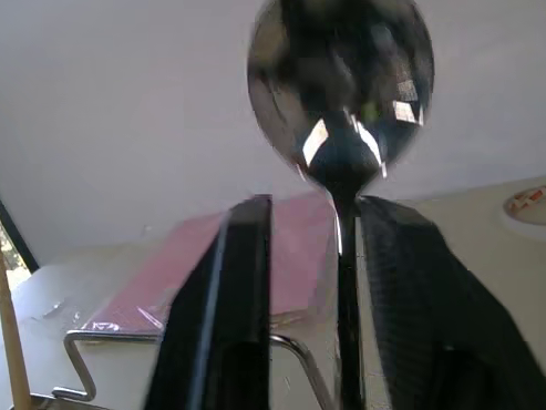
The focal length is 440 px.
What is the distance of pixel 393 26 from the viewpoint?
10.8 cm

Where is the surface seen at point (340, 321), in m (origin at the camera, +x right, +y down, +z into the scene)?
(0.014, 0.025, 0.095)

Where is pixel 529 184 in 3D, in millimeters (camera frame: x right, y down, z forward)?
(327, -27, 570)

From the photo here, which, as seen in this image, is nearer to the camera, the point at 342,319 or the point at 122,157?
the point at 342,319

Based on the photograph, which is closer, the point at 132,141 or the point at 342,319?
the point at 342,319

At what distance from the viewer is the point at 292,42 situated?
0.106 m

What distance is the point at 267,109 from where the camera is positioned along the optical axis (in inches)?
4.51

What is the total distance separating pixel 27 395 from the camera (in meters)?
0.202

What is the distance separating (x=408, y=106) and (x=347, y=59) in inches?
0.81

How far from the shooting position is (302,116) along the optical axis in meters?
0.110

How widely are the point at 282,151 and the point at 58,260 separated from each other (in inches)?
35.25

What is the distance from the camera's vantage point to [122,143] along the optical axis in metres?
0.845

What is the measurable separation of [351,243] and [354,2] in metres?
0.058

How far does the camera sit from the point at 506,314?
67 mm

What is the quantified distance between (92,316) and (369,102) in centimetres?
59.6

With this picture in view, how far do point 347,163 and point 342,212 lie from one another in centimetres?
1.2

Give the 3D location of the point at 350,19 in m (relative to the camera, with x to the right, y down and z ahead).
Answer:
(0.019, -0.045, 0.104)

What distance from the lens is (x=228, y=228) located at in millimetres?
80

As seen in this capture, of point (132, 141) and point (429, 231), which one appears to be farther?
point (132, 141)

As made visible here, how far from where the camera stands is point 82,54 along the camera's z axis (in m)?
0.775

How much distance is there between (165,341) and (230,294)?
0.012 m
